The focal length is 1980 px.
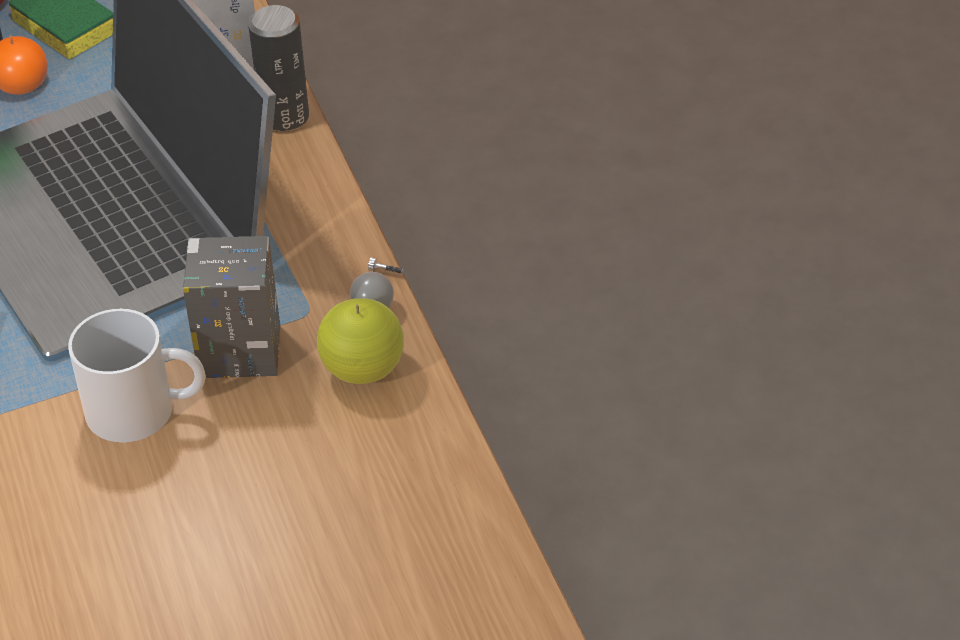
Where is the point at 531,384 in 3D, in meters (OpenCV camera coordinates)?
(0.079, 0.099, 3.044)

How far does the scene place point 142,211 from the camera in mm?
2021

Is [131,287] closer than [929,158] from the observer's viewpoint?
Yes

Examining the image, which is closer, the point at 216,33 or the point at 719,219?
the point at 216,33

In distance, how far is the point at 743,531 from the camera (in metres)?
2.838

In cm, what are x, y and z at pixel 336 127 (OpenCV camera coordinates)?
(-25.2, -33.8, 348.0)

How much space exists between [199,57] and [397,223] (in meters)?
1.374

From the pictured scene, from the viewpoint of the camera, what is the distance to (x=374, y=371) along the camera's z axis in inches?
72.00

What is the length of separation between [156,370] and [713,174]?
1.755 metres

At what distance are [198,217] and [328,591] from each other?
48.7 centimetres

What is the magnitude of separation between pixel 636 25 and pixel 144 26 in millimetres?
1766

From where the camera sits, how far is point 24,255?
77.95 inches

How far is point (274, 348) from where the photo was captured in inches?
73.09

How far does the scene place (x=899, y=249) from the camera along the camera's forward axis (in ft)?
10.623

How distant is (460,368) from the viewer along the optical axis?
120.89 inches

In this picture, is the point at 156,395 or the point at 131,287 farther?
the point at 131,287

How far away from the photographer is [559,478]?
2913mm
